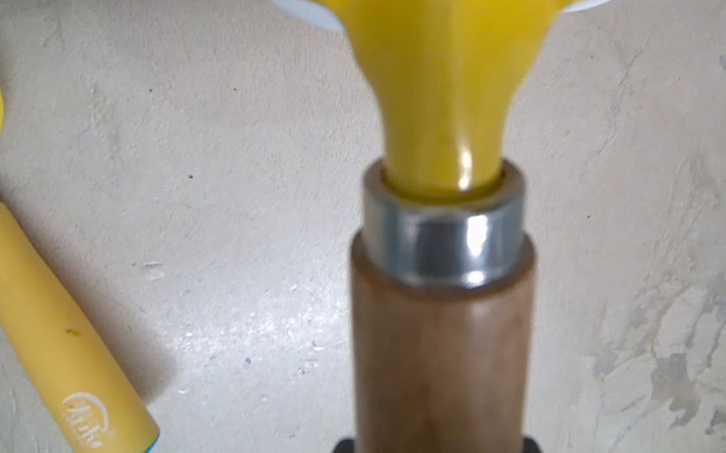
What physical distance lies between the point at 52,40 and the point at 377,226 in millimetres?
189

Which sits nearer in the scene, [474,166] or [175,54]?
[474,166]

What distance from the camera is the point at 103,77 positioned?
209 mm

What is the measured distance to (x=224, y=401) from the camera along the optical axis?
0.255 m

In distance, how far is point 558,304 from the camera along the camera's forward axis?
273 mm

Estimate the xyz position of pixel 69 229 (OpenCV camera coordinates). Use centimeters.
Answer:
(-10.8, -0.1, 22.3)

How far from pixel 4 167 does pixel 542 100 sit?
0.215 meters

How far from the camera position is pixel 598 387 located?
293 mm

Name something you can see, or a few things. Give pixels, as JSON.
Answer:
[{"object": "wooden-handled shovel", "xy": [449, 23]}]

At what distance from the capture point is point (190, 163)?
22.3 centimetres

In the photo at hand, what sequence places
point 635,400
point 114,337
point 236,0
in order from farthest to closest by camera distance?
point 635,400 → point 114,337 → point 236,0

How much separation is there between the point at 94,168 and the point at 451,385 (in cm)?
19.4

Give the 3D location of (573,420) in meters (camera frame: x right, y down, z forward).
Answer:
(0.116, 0.098, 0.295)

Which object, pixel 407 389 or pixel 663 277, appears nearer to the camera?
pixel 407 389

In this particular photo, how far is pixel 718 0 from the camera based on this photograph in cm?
24.1

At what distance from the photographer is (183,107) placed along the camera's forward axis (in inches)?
8.51

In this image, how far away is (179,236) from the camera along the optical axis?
0.757 feet

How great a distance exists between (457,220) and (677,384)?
0.312m
